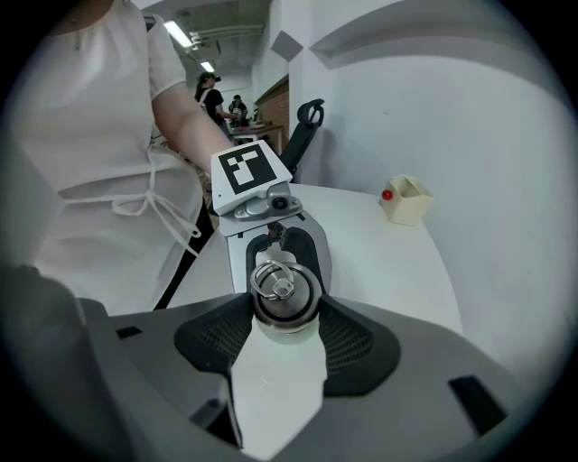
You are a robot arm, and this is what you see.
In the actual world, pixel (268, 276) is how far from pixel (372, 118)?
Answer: I get 90.7cm.
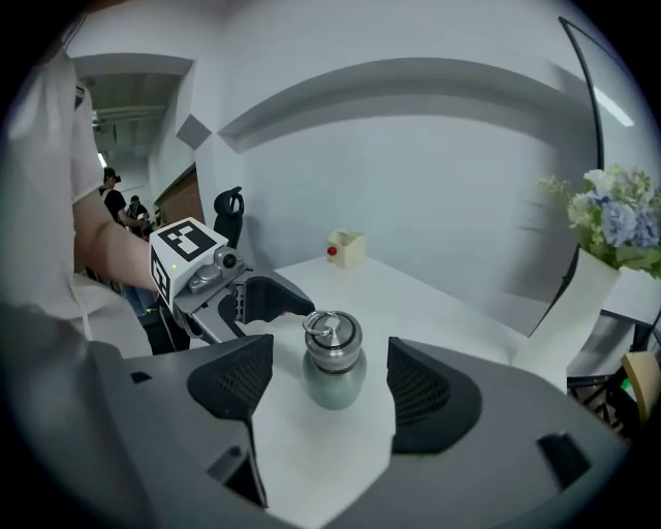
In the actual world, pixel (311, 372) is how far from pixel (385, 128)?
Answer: I get 81.4cm.
